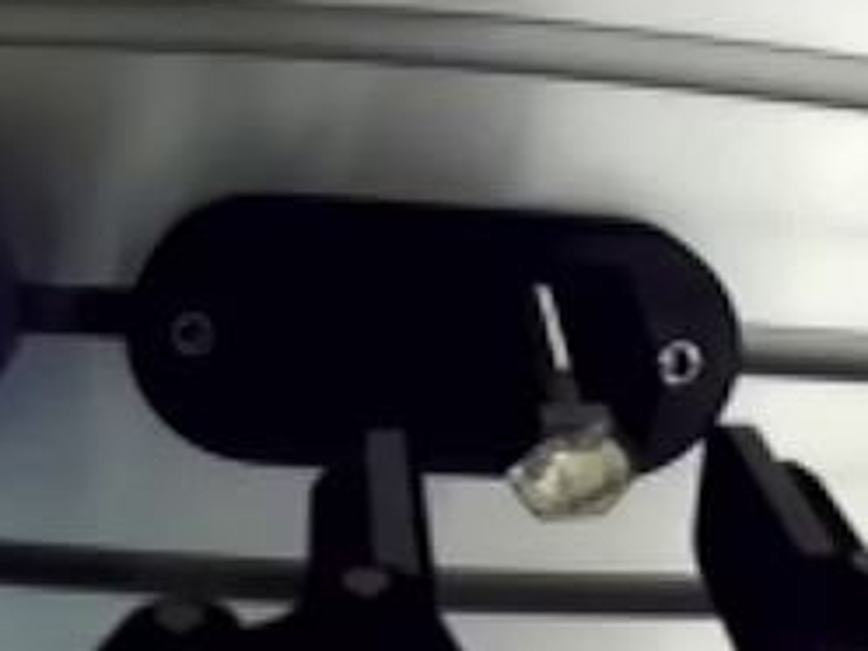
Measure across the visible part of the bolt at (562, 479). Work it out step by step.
Actual span ≈ 1.7 cm
Opposite edges: (518, 502), (624, 449)
Span in pixels = √((624 - 518)² + (502 - 449)²) = 119 px
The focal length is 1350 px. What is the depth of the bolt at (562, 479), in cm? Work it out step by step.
Distance = focal length · actual span / span in pixels = 1350 · 1.7 / 119 = 19.3 cm
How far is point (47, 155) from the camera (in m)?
0.22
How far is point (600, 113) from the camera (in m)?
0.22
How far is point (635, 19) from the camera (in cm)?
21.6
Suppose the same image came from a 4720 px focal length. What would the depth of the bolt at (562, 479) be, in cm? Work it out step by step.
Distance = focal length · actual span / span in pixels = 4720 · 1.7 / 119 = 67.4 cm
